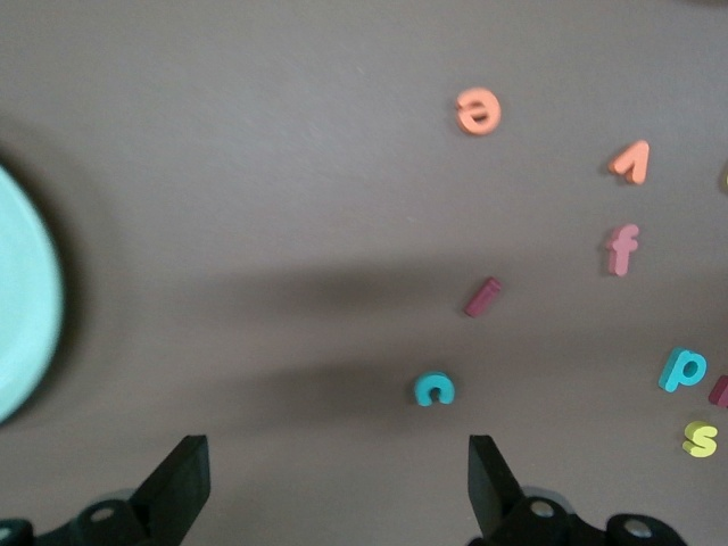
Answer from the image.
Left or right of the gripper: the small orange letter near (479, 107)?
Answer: right
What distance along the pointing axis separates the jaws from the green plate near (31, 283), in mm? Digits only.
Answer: 88
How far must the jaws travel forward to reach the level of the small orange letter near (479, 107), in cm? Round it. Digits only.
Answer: 11
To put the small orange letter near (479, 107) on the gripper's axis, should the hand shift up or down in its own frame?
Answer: up
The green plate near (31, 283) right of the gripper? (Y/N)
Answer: N
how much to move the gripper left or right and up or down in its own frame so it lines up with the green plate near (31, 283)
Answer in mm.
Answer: left by 181 / up by 51
